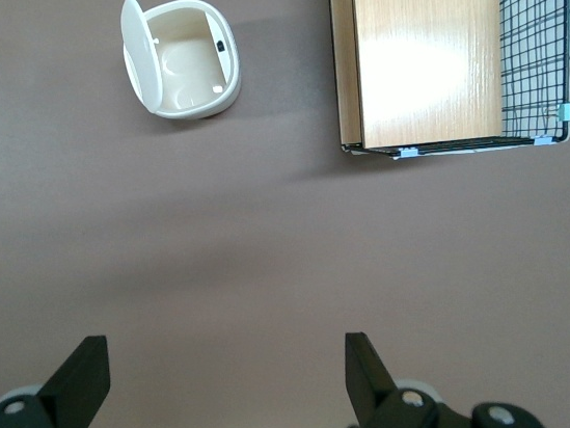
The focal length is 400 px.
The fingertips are four hundred seventy millimetres off the tabletop.
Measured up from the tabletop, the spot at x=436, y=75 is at one hundred fifty-eight millimetres.
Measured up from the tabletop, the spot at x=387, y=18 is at one hundred sixty millimetres.
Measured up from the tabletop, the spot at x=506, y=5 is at one hundred sixty-eight millimetres.
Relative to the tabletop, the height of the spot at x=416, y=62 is one hundred fifty-nine millimetres.
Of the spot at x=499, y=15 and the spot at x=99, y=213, the spot at x=499, y=15 is higher.
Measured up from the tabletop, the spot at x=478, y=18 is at one hundred fifty-eight millimetres.
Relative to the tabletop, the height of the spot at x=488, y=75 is one hundred fifty-seven millimetres.
